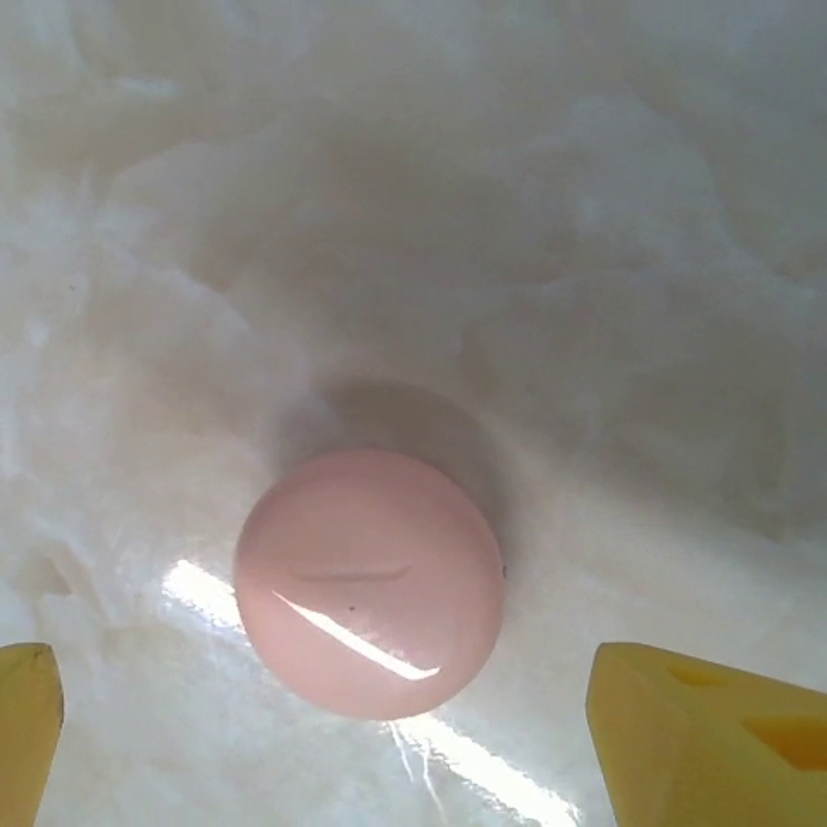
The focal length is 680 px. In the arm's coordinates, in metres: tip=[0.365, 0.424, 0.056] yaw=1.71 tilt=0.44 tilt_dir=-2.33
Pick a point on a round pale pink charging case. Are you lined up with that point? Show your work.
Round pale pink charging case: at (373, 572)
Going straight down, the gripper lands at: (363, 610)
Gap right in the picture ≈ 0.001 m
Gap up in the picture ≈ 0.007 m
Picture right, in the arm's axes = (cos(yaw), sin(yaw)) = (cos(1.71), sin(1.71)) = (-0.139, 0.990)
Picture up, in the arm's axes = (-sin(yaw), cos(yaw)) = (-0.990, -0.139)
Move = gap right × picture right + gap up × picture up = 0.001 × (-0.139, 0.990) + 0.007 × (-0.990, -0.139) = (-0.007, 0.000) m
Goal = tip + move = (0.365, 0.424) + (-0.007, 0.000) = (0.358, 0.424) m
Distance to move = √((-0.007)² + 0.000²) = 0.007 m
Lined up (within 0.02 m)? 0.007 < 0.02, so yes
